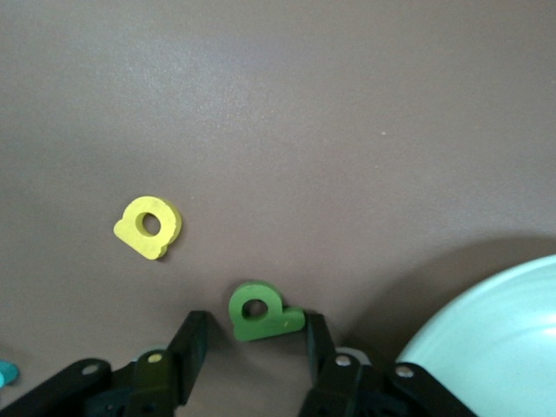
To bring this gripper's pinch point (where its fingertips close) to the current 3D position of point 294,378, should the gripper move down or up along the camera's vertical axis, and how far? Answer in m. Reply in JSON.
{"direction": "down", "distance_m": 0.019}

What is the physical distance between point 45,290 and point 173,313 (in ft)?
0.20

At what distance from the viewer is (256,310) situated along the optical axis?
156 millimetres

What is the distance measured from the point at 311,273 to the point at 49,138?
0.14 meters

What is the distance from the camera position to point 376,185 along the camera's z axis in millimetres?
155

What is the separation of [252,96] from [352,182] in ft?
0.20

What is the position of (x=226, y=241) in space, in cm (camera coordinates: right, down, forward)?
(-2.5, 1.5, 15.6)

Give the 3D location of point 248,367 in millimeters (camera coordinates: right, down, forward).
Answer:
(-15, 74, 157)

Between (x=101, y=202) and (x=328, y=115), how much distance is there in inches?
4.48

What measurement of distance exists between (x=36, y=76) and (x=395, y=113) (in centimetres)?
17.0

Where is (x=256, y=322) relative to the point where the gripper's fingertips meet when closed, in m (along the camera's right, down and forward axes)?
(0.000, -0.009, -0.014)

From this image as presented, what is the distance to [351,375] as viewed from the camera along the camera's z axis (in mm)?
108

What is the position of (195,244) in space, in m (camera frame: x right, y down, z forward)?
(-0.040, 0.016, 0.157)

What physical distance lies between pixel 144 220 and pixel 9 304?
0.08 meters

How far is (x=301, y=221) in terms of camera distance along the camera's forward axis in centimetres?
15.6

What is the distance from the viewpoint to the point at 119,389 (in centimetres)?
10.7

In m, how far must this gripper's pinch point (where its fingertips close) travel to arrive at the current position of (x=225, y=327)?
0.02

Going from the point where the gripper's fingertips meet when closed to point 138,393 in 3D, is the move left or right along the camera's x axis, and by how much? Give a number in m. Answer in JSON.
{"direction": "left", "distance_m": 0.029}

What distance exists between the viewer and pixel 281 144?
0.16 meters

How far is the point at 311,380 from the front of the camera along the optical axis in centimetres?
15.5

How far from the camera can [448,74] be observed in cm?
15.5

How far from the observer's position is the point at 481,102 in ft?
0.51
